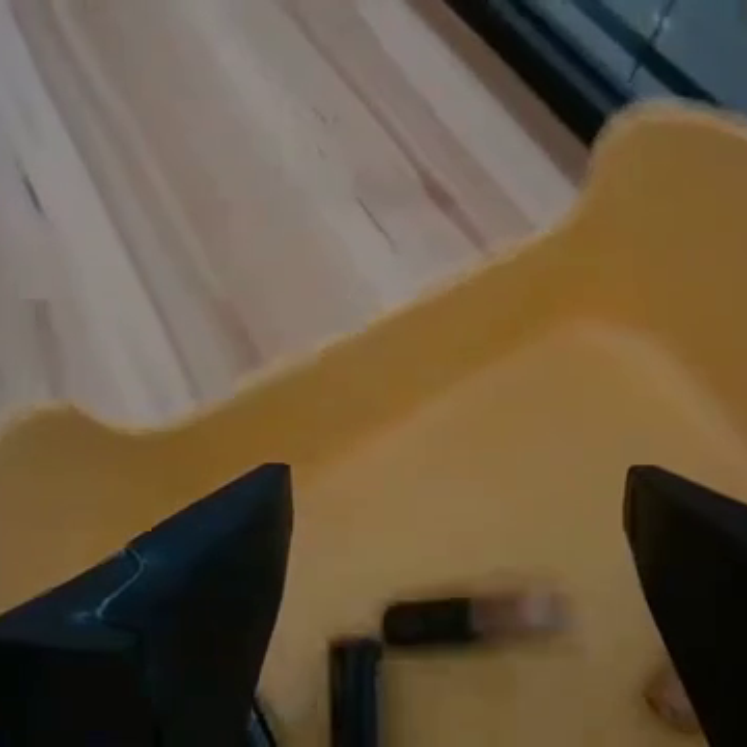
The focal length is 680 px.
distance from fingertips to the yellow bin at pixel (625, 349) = 0.130 meters.
